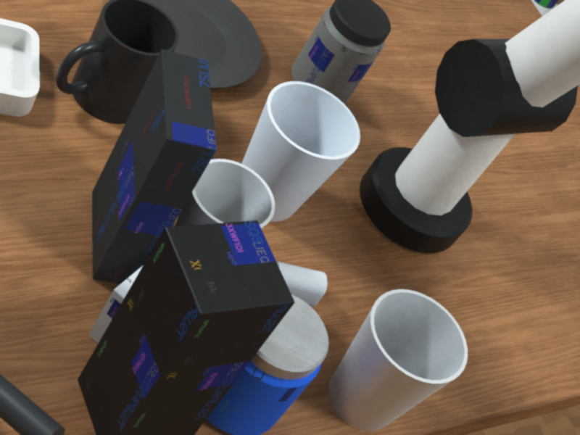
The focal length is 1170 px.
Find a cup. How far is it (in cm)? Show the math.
Location: (412, 345)
Edge pixels: (329, 397), (450, 314)
Size in pixels = sqrt((450 - 329)^2 + (397 - 314)^2) = 147 px
Actual size: about 12.3 cm
Distance = focal length * actual size / size in pixels = 1170 * 12.3 / 147 = 97.9 cm
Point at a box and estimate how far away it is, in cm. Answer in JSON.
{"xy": [185, 330], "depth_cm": 74.5}
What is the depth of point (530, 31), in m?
0.991
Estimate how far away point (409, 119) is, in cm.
127.5
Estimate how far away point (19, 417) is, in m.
0.776
